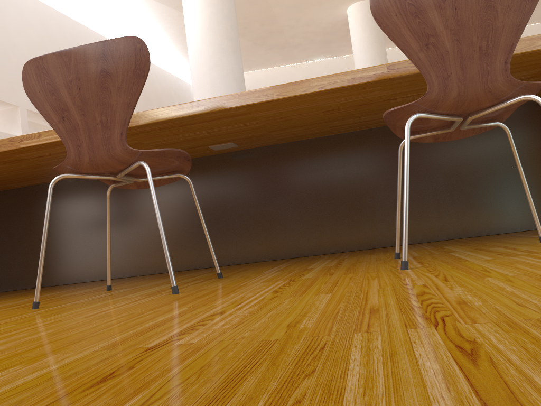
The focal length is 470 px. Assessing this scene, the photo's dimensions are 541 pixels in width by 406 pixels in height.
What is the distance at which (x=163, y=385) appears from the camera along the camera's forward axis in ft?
1.27

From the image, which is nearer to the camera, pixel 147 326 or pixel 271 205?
pixel 147 326

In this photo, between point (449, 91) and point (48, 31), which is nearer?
point (449, 91)

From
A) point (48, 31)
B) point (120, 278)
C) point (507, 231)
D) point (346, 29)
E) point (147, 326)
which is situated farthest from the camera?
point (346, 29)

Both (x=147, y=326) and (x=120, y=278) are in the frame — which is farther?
(x=120, y=278)

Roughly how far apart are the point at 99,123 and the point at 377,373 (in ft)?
3.71

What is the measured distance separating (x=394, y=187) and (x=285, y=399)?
6.34 ft

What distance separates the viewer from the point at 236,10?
5.99m

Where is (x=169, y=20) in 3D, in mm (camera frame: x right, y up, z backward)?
(-1301, 2347, -6023)

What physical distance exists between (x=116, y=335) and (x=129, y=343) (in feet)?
0.26

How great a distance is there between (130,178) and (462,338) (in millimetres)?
1183

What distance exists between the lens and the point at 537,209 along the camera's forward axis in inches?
79.7

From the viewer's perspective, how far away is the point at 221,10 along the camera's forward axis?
3655mm

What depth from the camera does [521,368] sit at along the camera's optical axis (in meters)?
0.32

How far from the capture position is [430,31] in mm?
1090

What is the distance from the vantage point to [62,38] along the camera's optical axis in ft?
15.3

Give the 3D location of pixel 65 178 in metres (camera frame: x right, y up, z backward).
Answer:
(-1.09, 0.13, -2.50)

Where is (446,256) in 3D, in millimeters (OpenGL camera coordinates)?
(477, -145, -1269)

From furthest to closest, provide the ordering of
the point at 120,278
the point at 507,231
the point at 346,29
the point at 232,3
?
the point at 346,29, the point at 232,3, the point at 120,278, the point at 507,231

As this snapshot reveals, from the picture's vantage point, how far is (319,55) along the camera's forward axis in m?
7.71

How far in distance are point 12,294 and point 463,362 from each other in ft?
7.66

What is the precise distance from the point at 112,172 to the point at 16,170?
1042 millimetres

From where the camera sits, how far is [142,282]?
1.84 meters
